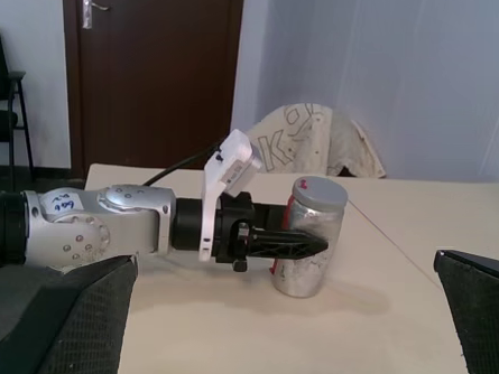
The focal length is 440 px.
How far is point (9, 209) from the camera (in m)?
0.318
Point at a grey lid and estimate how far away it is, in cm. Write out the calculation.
Position in the image: (322, 195)
Opposite edges: (293, 187), (347, 200)
Size in the image = sqrt((347 - 293)^2 + (200 - 187)^2) = 56 px
Actual size ≈ 5.0 cm
Depth = focal length * actual size / size in the image = 440 * 5.0 / 56 = 39.3 cm
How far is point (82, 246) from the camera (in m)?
0.339
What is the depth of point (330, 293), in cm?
45.0
